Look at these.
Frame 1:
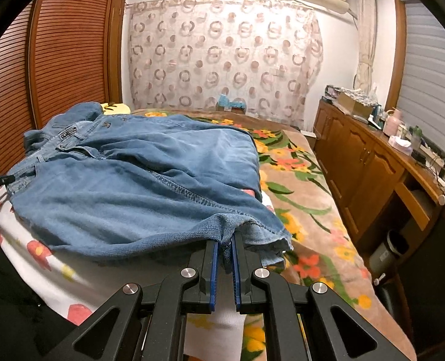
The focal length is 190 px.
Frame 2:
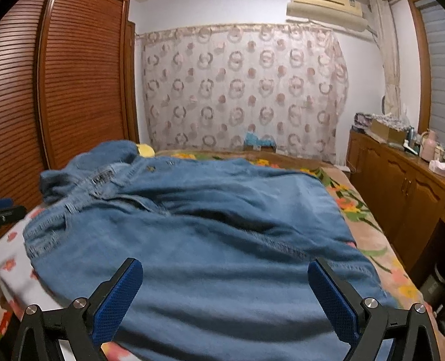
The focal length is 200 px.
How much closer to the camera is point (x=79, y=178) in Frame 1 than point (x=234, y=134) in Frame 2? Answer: 185.6 centimetres
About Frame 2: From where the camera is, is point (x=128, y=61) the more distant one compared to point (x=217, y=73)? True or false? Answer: False
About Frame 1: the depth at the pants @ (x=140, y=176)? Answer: 29.4 centimetres
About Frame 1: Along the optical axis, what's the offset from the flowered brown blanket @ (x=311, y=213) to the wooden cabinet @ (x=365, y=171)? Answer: 38.0 centimetres
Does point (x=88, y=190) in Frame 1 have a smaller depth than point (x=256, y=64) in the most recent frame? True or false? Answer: True
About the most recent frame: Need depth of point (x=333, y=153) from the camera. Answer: 190.1 centimetres
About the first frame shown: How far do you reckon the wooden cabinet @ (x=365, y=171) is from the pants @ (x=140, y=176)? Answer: 128.8 centimetres
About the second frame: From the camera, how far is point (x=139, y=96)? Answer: 214.9 centimetres
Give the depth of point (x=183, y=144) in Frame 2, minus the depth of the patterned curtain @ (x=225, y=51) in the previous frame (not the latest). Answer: 56.6 centimetres
